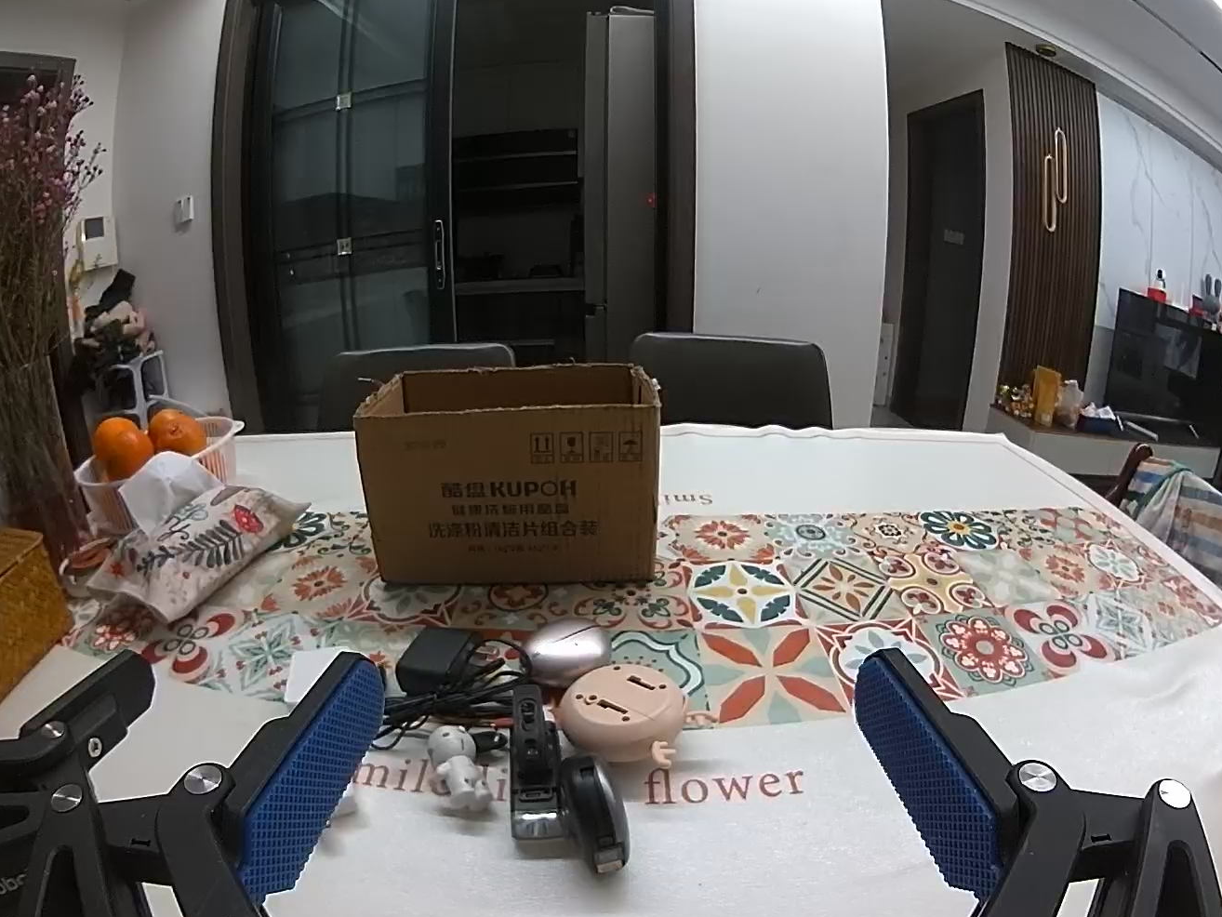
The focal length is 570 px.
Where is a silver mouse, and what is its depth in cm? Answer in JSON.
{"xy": [564, 649], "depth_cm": 34.8}
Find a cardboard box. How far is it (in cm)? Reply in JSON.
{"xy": [502, 473], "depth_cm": 41.4}
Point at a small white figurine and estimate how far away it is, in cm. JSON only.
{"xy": [450, 746], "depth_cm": 27.4}
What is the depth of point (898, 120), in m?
2.88
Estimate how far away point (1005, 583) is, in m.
0.44
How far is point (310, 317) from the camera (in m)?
1.67
